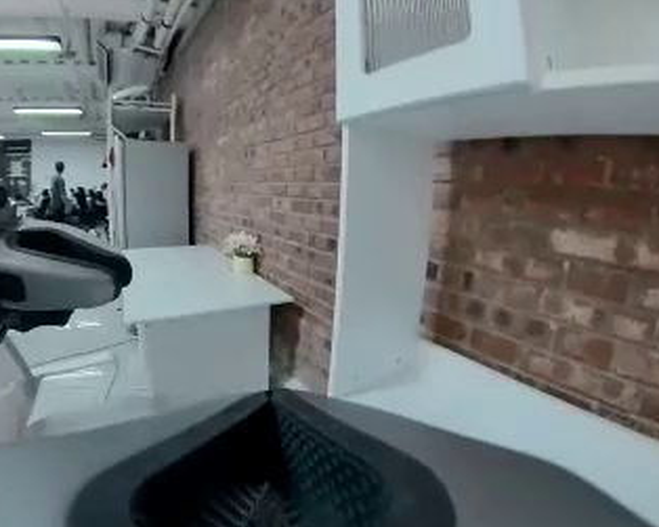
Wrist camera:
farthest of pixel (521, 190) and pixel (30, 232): pixel (521, 190)
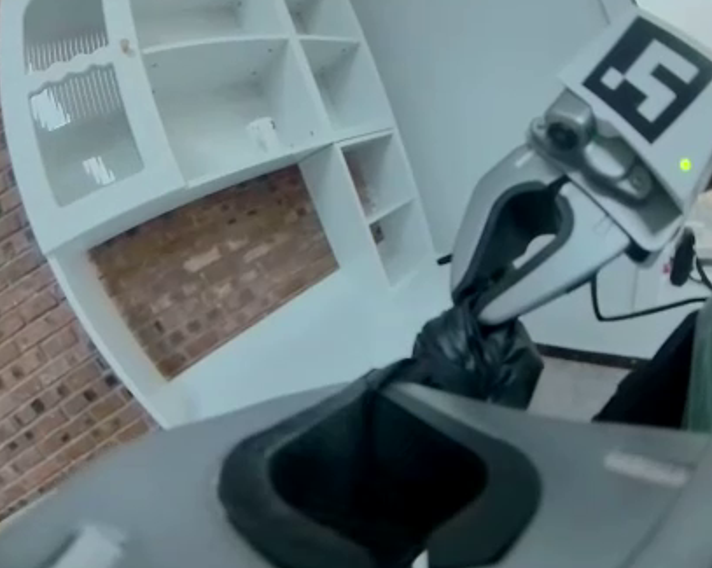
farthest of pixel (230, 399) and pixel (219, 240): pixel (219, 240)
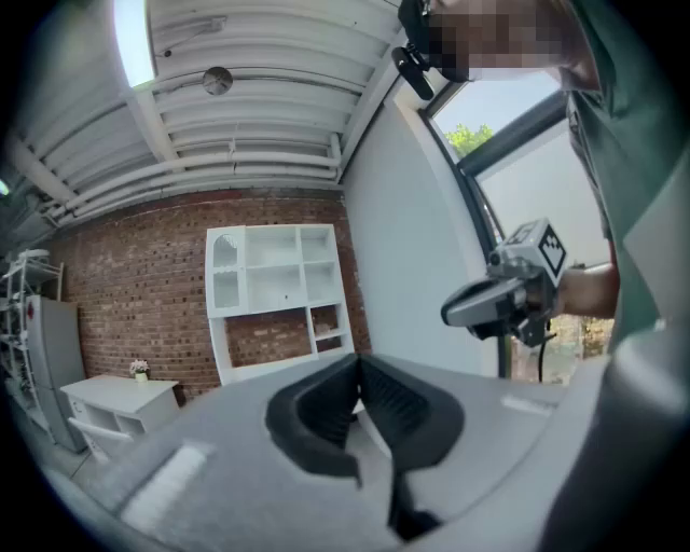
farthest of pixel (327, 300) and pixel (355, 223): pixel (355, 223)
